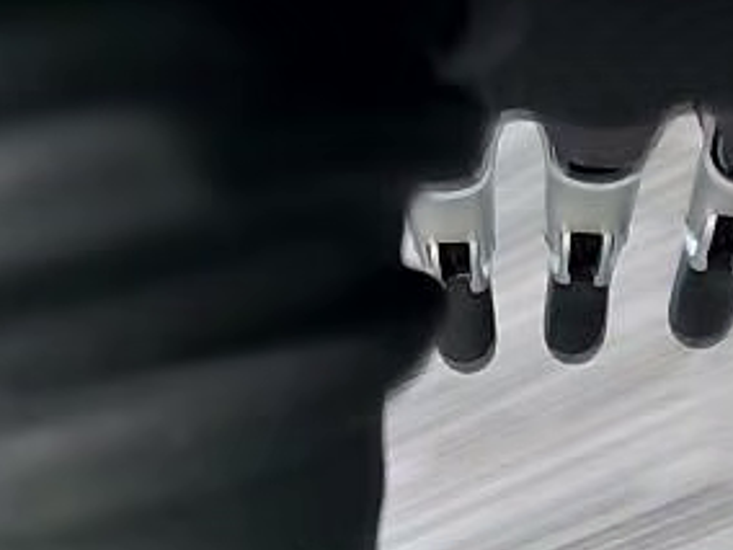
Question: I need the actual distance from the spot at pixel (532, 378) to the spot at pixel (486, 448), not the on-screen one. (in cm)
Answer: 7.1cm

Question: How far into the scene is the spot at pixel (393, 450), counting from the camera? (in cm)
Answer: 67.5cm

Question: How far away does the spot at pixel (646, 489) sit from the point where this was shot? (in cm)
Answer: 56.2cm

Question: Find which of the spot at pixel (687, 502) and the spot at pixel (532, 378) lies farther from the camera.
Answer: the spot at pixel (532, 378)

